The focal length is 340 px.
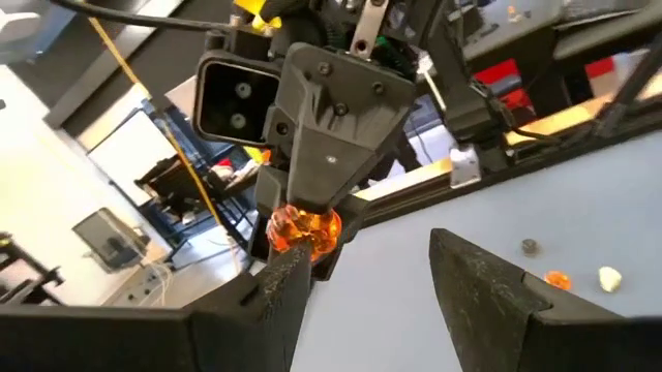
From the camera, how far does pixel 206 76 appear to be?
0.176m

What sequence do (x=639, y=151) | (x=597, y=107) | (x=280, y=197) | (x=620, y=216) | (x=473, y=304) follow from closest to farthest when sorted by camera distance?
(x=473, y=304)
(x=280, y=197)
(x=620, y=216)
(x=639, y=151)
(x=597, y=107)

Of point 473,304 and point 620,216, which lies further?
point 620,216

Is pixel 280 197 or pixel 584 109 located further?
pixel 584 109

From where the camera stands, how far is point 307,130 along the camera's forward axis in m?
0.123

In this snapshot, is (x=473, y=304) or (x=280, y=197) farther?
(x=280, y=197)

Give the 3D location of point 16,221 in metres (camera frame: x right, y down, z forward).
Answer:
(-3.225, 0.321, 3.363)

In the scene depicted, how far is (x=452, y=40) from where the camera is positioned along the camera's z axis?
0.486 m

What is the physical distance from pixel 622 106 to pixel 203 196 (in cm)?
266.9

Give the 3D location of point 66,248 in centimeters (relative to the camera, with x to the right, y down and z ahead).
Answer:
(-289.8, 63.4, 359.1)

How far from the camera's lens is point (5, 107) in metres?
3.491

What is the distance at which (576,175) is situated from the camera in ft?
1.560

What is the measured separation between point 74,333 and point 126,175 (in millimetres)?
4065

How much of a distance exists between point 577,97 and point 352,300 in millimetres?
810

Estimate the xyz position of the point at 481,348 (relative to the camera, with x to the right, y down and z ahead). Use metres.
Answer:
(0.034, 0.036, 0.076)

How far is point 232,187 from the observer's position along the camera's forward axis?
2548 mm

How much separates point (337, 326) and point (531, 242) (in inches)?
11.44

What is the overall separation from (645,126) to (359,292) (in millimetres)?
475

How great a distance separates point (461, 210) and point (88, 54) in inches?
157.44

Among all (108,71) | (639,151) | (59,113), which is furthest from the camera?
(59,113)

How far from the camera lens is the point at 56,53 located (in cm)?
331.5

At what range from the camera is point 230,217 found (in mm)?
3055

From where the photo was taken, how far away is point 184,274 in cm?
366.4
